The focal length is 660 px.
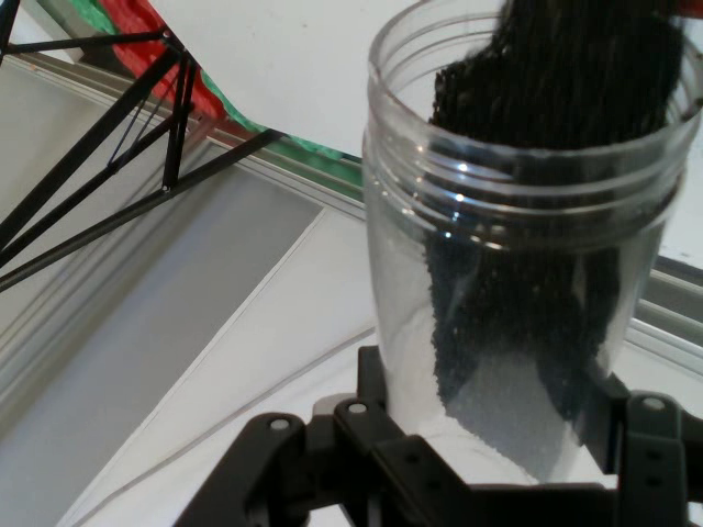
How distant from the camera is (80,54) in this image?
1486 millimetres

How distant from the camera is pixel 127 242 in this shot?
3.751 ft

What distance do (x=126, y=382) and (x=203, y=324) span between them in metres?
0.136

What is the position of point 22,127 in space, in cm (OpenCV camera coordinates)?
(-74.8, -30.7, 152.4)

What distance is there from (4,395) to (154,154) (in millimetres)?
480

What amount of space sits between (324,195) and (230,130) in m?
0.271

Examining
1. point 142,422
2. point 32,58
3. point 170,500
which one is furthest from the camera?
point 32,58

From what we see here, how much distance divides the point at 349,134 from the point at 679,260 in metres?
0.308

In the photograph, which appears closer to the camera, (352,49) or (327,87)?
(352,49)

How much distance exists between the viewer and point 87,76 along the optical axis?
58.03 inches

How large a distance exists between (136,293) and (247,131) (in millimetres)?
310

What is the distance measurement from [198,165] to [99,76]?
1.743ft

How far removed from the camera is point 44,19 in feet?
4.162

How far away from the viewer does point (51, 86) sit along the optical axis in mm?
1567

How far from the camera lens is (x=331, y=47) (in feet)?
1.645

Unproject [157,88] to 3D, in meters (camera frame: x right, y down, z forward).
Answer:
(-0.334, -0.301, 1.150)

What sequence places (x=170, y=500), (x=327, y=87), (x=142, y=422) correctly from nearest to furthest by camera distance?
(x=327, y=87), (x=170, y=500), (x=142, y=422)

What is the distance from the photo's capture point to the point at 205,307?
0.952 meters

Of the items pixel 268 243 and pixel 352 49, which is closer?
pixel 352 49

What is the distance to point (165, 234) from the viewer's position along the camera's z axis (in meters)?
1.101

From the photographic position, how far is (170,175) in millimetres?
805

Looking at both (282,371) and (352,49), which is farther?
(282,371)

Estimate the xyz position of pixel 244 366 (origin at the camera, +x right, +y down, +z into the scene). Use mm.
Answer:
(-138, 133, 852)
